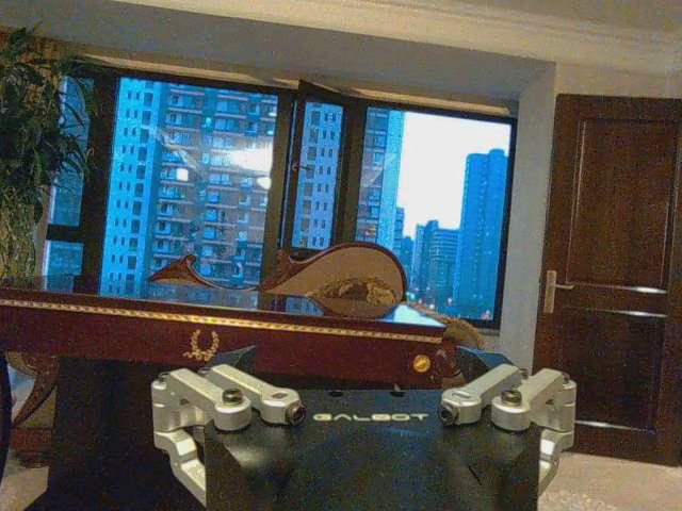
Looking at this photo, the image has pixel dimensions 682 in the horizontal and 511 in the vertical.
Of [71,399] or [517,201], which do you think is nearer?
[71,399]

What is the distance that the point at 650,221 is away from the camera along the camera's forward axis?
7.145 ft

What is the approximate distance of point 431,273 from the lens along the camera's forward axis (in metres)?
3.219

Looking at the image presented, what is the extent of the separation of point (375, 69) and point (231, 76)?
1049 mm

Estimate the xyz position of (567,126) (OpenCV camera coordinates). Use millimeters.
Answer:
(1229, -700, 2221)

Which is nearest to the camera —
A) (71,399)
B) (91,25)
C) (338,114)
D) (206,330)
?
(206,330)

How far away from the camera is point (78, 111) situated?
9.207 ft

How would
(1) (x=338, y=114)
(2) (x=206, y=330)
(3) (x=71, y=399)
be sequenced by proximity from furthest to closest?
(1) (x=338, y=114)
(3) (x=71, y=399)
(2) (x=206, y=330)

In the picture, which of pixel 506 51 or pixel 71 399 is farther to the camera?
pixel 506 51

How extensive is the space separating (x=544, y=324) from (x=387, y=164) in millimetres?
1581

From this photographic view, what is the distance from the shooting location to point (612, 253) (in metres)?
2.195

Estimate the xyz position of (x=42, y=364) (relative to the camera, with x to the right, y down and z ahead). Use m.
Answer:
(-1.069, 0.392, 1.488)

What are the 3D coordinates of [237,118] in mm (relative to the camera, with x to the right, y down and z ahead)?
(-726, -996, 2995)

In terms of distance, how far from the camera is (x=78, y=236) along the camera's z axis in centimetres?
287.0

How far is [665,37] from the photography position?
2.358 meters

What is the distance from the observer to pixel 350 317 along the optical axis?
3.314 ft

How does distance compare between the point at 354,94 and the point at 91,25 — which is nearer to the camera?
the point at 91,25

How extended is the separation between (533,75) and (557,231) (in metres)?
1.002

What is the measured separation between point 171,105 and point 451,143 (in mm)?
2081

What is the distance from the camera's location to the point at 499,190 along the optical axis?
3273 mm

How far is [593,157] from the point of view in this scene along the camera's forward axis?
2.205 metres

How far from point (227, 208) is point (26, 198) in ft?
3.955

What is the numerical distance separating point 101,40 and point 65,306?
7.093 feet
